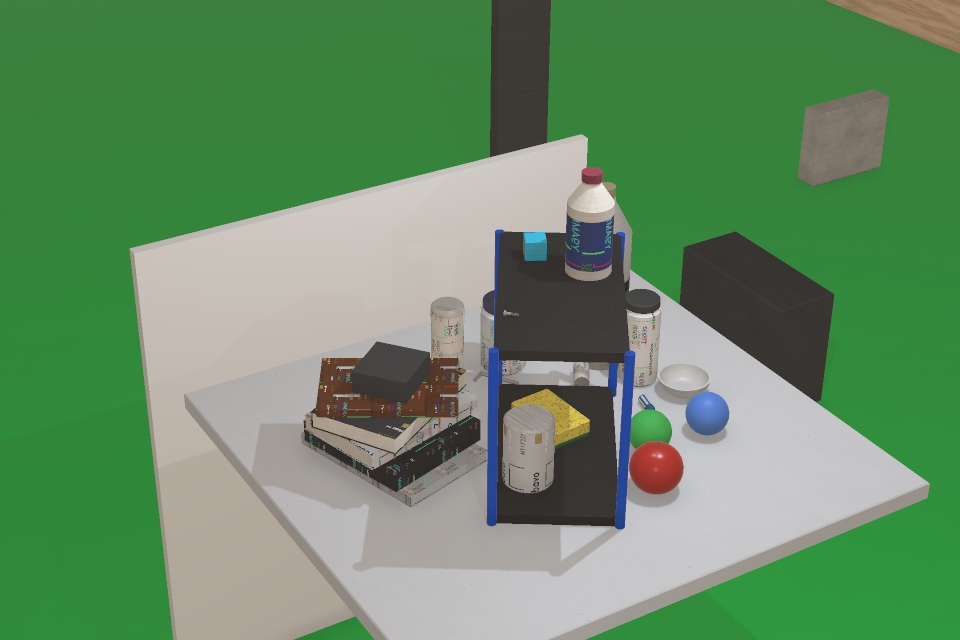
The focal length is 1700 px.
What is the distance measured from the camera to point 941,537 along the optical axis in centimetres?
354.7

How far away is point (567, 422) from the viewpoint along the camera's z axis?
2555 millimetres

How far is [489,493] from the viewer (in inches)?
93.68

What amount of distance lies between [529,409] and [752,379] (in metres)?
0.480

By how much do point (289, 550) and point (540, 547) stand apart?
2.979 feet

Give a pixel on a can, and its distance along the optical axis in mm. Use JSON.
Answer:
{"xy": [528, 448], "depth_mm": 2404}

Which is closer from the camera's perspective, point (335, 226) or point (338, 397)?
point (338, 397)

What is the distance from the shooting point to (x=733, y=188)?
195.41 inches

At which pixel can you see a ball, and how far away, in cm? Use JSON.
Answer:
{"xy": [707, 413], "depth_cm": 256.5}

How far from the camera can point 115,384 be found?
158.88 inches

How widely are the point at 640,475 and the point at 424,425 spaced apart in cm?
32.1

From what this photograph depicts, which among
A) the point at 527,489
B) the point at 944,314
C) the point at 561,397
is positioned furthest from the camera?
the point at 944,314

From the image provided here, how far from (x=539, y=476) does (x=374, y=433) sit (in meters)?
0.244

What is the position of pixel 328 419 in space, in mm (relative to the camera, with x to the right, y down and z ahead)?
(-218, 143, 2450)

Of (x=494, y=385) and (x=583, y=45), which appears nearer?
(x=494, y=385)

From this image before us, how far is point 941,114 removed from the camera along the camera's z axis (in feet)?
17.828

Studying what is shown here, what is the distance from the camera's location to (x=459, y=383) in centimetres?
255.1

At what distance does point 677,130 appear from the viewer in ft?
17.438

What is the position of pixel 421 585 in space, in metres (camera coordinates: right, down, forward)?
(-0.079, 0.358, 2.294)
